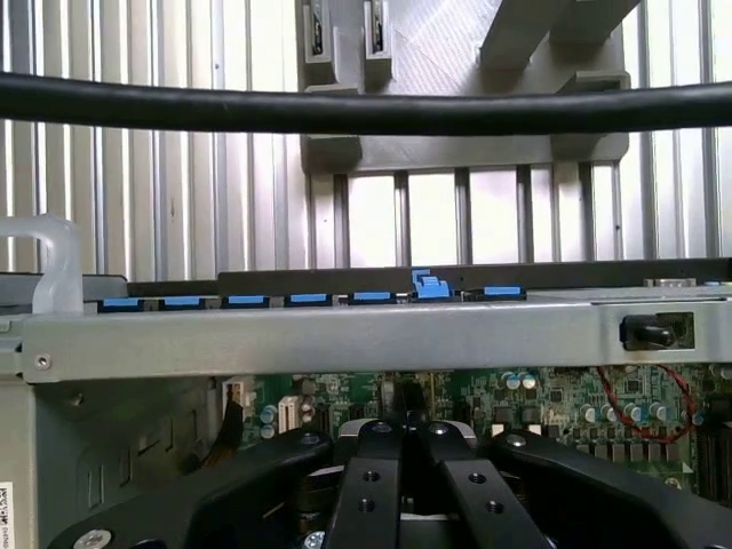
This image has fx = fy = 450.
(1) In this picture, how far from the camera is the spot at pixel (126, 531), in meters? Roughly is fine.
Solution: The camera is 0.07 meters from the spot at pixel (126, 531).
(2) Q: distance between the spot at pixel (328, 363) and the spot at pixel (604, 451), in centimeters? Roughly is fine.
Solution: About 22 centimeters apart.
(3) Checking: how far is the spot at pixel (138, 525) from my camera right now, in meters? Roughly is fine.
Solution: 0.08 meters.
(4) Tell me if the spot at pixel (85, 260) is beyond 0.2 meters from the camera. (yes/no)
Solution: yes
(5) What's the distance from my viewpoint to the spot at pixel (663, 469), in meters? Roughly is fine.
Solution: Approximately 0.26 meters.
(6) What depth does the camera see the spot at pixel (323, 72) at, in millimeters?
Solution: Somewhere near 272 millimeters.
